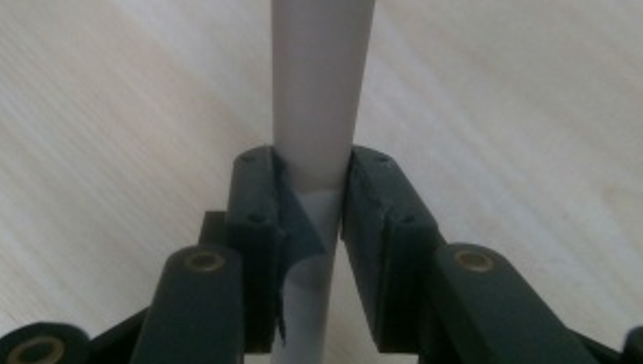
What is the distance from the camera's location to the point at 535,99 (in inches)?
6.48

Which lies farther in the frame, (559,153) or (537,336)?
(559,153)

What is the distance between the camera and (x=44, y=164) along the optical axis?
0.491 ft

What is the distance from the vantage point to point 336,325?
15.5 cm

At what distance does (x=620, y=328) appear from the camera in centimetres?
16.2

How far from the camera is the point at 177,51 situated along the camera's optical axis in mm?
156

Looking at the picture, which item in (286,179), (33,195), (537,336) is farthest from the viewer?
(33,195)

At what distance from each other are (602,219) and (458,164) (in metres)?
0.048

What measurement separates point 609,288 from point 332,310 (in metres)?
0.088

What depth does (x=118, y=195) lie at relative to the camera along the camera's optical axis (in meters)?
0.151

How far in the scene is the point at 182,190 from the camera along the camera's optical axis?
153 millimetres

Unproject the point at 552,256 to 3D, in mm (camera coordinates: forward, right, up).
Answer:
(162, 73, -23)

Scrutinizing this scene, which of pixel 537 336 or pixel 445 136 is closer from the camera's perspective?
pixel 537 336

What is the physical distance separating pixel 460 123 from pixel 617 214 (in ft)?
0.187

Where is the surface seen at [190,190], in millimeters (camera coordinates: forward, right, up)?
(153, -43, -3)

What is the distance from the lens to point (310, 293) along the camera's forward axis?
10.2 cm

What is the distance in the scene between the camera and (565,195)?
163 mm

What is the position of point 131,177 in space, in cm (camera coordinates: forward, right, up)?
(15.2, -6.3, 0.1)

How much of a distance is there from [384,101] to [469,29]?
0.126 ft

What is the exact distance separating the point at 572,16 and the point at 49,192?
18.6cm

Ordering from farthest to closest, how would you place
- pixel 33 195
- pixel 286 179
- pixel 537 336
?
pixel 33 195 > pixel 286 179 > pixel 537 336

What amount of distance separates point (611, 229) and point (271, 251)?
0.133 meters

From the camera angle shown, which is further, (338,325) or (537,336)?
(338,325)
